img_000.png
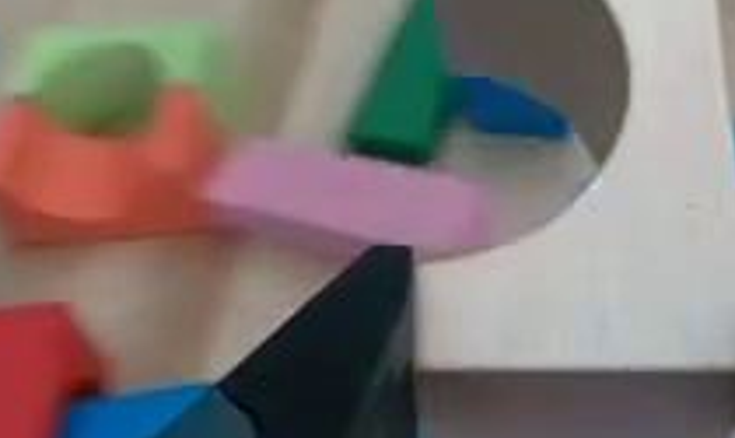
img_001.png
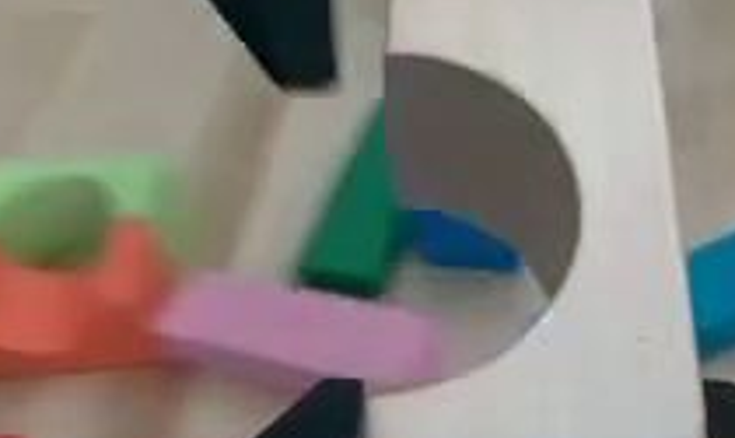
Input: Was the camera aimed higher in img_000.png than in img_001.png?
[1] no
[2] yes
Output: 1
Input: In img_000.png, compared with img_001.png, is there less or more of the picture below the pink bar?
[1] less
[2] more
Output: 2
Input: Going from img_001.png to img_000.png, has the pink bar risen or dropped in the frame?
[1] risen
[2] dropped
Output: 1
